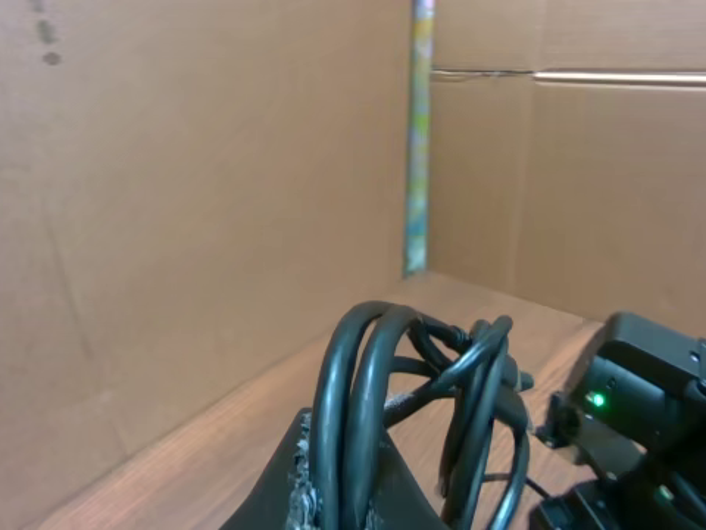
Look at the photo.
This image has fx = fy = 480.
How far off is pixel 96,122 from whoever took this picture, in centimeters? About 52.8cm from the camera.
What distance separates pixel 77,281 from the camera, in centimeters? That's 55.3cm.
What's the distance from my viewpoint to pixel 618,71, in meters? Pixel 618,71 sits about 0.747m away.
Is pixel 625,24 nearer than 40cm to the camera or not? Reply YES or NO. NO
